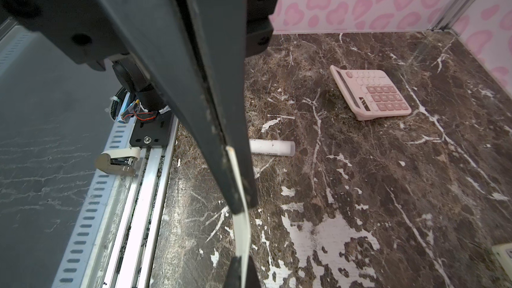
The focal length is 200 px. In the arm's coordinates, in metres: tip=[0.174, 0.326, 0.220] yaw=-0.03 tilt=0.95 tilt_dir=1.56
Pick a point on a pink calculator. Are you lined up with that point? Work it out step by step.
Pink calculator: at (374, 99)
Going straight down, the gripper lands at: (238, 251)
Gap right in the image ≈ 0.268 m
Gap up in the image ≈ 0.248 m
Image right, in the arm's axes = (cos(yaw), sin(yaw)) = (cos(-0.03), sin(-0.03)) = (1.000, -0.030)
Image up, in the arm's axes = (-sin(yaw), cos(yaw)) = (0.030, 1.000)
Move = gap right × image right + gap up × image up = 0.268 × (1.000, -0.030) + 0.248 × (0.030, 1.000) = (0.275, 0.240) m
New position = tip + move = (0.174, 0.326) + (0.275, 0.240) = (0.449, 0.566) m
Distance to move = √(0.275² + 0.240²) = 0.365 m
Lined up (within 0.02 m)? 0.365 ≥ 0.02, so no
